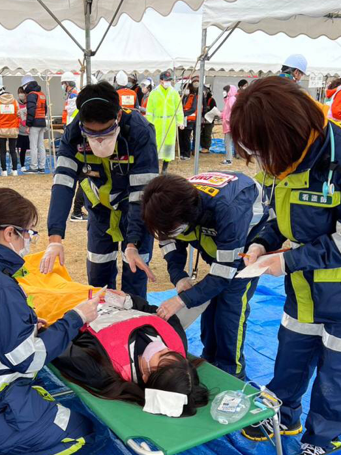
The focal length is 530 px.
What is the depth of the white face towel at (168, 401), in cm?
217.0
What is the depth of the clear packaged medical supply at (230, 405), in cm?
218.0
